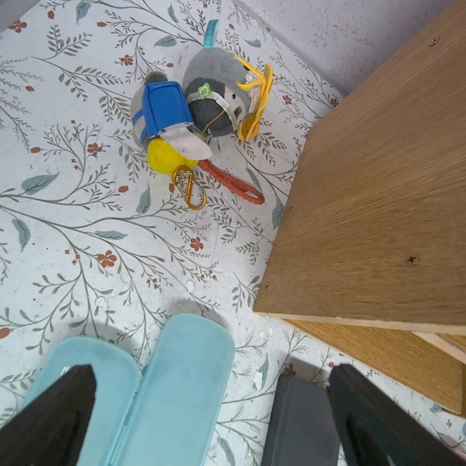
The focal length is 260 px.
> How far is the plush keychain toy at pixel (207, 109) beyond where the jaws currently end, along the gripper axis?
a: 15.5 cm
b: 22.1 cm
b
> Operator question: how far should I jog the arm left/right and up/down to center on the plush keychain toy at pixel (207, 109)?
a: 1.2 cm left, 7.1 cm down
b: 1.2 cm left, 7.1 cm up
b
